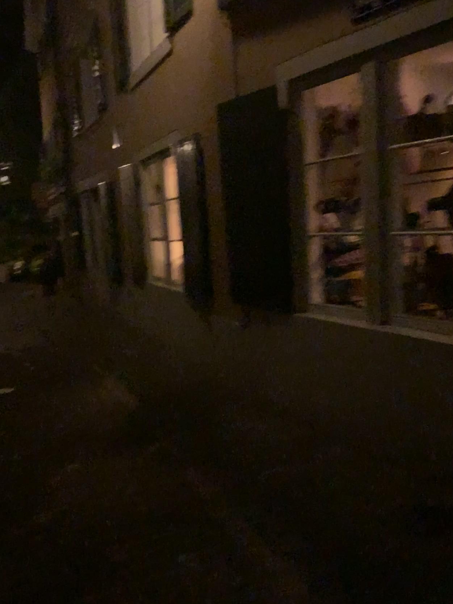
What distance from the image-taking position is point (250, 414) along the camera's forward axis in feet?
14.2

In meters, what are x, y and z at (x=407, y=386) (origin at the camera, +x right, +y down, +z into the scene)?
(0.98, 0.46, 3.17)

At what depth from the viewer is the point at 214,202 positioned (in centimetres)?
468

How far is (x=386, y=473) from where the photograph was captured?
322 cm

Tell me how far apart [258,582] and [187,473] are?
1.12m

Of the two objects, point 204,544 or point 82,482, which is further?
point 82,482

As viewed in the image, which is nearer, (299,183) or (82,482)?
(82,482)

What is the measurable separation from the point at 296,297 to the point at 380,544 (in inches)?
71.4

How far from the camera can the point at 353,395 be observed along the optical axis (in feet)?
11.7

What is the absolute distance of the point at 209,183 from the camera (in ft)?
15.6

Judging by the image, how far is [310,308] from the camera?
397 centimetres

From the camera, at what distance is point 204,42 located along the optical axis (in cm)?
466

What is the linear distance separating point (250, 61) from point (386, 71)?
117 cm

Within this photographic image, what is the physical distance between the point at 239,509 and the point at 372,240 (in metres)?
1.64

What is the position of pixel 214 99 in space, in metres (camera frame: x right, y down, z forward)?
(-0.09, -1.60, 4.53)

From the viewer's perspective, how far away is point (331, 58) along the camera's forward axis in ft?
11.1

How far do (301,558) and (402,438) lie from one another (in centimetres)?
102

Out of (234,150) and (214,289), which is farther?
(214,289)

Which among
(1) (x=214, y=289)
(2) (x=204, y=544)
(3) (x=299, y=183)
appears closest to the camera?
(2) (x=204, y=544)

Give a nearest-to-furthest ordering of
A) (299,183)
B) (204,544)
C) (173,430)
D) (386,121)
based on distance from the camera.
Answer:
(204,544) < (386,121) < (299,183) < (173,430)

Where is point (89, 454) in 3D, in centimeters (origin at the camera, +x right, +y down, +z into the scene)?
(-91, 102, 390)

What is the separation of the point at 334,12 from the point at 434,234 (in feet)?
4.66

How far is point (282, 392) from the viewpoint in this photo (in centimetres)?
414
